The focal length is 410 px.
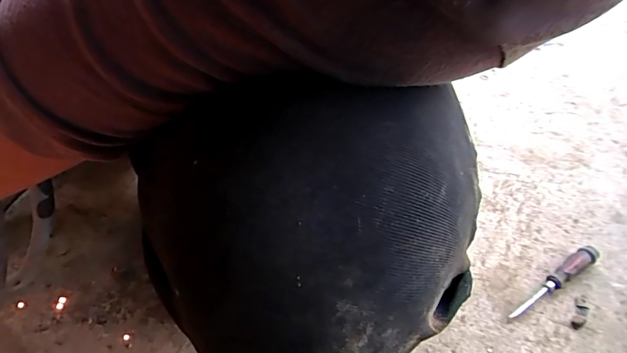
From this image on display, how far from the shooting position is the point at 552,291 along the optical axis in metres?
0.55

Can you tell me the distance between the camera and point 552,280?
535 millimetres

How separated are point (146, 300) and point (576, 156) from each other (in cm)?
77.0

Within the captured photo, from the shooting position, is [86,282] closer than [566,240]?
Yes

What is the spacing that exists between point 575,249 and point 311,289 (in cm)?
60.9

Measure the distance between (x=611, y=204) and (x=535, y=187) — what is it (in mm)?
120

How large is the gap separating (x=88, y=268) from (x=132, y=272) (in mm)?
58

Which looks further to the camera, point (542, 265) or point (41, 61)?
point (542, 265)

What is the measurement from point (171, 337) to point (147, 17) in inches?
16.96

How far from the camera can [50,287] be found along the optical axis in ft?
1.68

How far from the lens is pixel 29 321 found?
0.48 metres

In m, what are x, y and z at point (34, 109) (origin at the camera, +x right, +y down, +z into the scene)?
(-0.116, -0.028, 0.169)

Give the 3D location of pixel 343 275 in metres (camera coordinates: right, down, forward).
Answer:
(0.009, 0.028, 0.117)

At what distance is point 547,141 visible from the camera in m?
0.80

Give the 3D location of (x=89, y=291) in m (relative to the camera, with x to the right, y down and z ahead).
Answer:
(-0.282, 0.145, 0.512)

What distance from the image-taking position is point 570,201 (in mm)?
666

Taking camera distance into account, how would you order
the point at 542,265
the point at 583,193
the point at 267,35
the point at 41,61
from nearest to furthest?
the point at 267,35 → the point at 41,61 → the point at 542,265 → the point at 583,193

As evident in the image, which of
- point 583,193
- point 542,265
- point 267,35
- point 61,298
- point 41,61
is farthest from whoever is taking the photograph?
point 583,193

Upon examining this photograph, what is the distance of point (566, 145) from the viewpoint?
79.1 cm

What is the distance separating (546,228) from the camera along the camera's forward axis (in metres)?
0.62

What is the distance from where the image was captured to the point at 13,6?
0.16m

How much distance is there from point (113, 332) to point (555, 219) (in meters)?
0.64

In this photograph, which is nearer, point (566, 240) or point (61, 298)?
point (61, 298)
